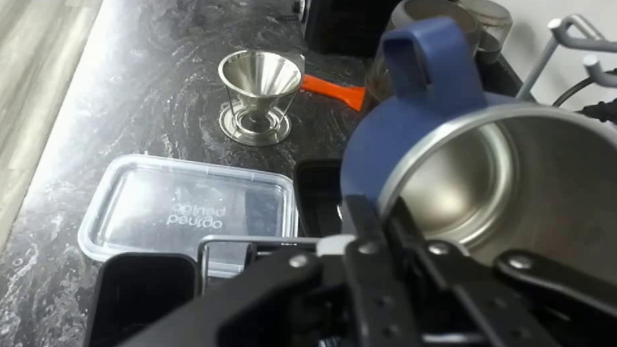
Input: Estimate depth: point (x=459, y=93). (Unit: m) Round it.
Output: 0.16 m.
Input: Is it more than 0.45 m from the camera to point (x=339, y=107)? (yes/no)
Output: Yes.
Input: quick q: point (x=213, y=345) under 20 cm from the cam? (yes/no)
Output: Yes.
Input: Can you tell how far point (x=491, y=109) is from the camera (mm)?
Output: 153 mm.
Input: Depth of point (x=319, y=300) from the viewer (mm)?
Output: 122 mm.
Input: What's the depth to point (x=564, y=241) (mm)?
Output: 193 mm.
